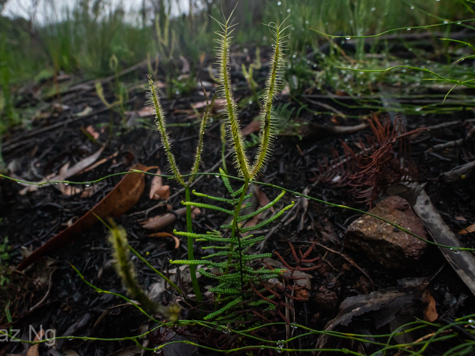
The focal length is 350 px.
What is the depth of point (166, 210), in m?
0.329
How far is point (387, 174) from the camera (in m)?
0.266
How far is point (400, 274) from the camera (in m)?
0.232
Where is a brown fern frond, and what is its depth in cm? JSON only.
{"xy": [371, 161], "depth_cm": 25.9}
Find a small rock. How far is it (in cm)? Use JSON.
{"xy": [388, 235], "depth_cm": 23.4}
